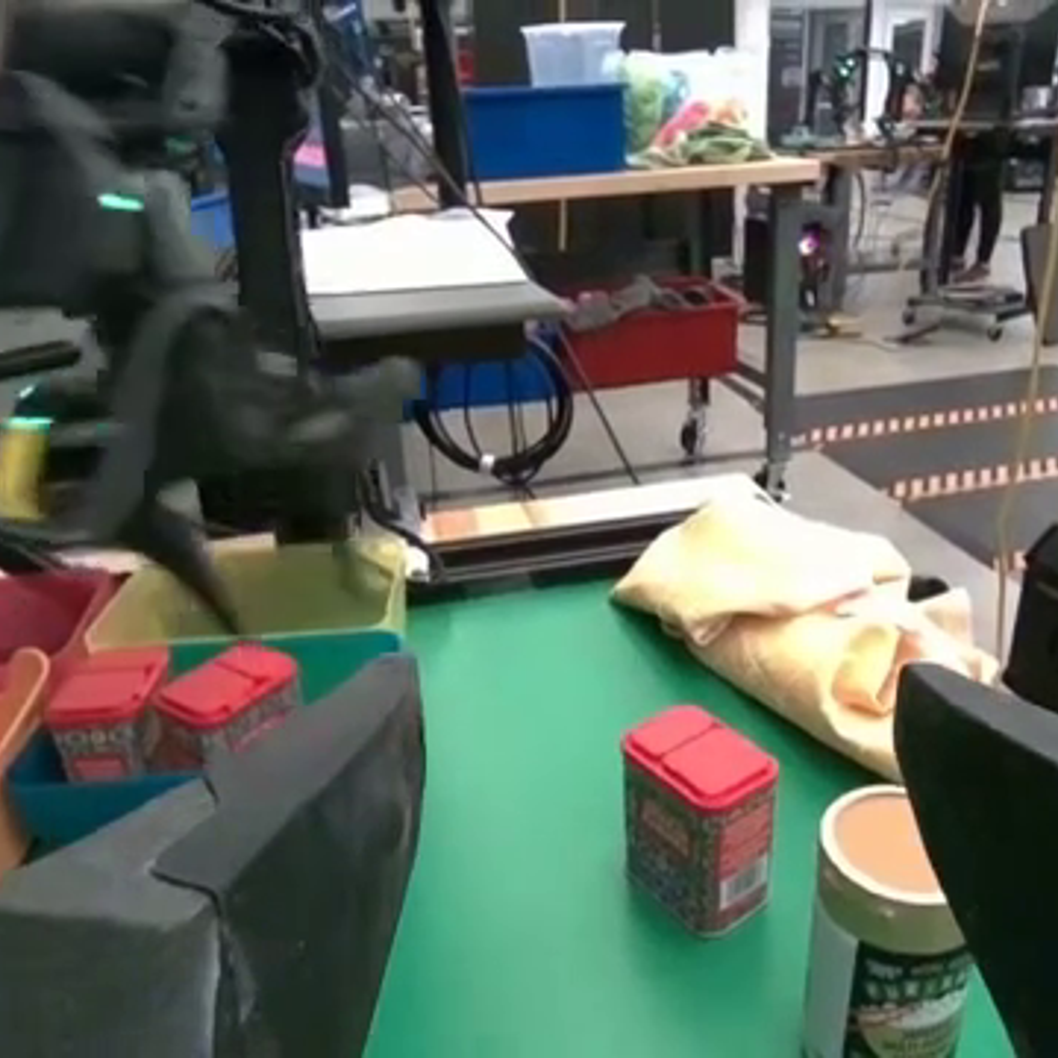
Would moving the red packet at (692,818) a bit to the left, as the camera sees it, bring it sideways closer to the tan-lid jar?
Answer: no
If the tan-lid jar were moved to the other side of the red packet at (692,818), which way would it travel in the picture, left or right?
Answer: left
